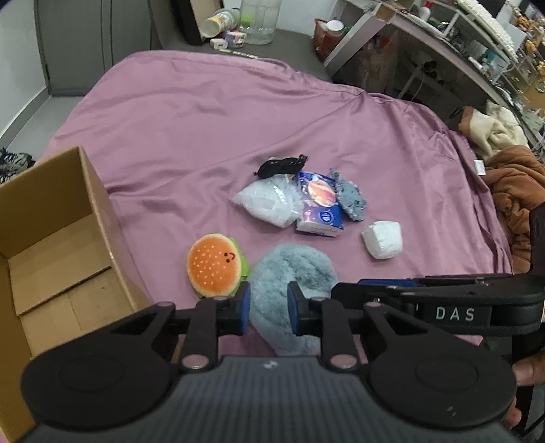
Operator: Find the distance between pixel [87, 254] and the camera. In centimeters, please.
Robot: roughly 20.9 cm
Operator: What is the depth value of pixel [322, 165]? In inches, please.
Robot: roughly 13.7 in
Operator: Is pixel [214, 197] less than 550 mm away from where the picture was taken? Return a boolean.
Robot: true
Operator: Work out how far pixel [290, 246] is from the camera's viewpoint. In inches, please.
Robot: roughly 8.4 in
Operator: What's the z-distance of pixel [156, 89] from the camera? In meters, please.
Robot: roughly 0.346 m
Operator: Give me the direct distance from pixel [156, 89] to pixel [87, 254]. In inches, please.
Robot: roughly 11.5 in
